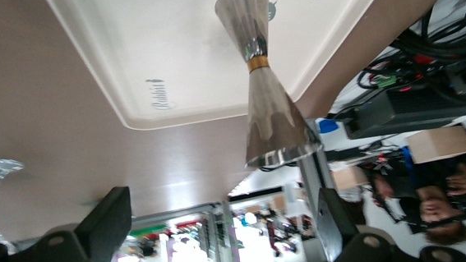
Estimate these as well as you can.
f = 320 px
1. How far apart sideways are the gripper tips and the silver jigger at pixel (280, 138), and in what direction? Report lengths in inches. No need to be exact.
1in right
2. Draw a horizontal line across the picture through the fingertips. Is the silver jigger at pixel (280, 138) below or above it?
above
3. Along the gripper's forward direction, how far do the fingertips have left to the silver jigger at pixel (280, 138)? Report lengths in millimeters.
6mm
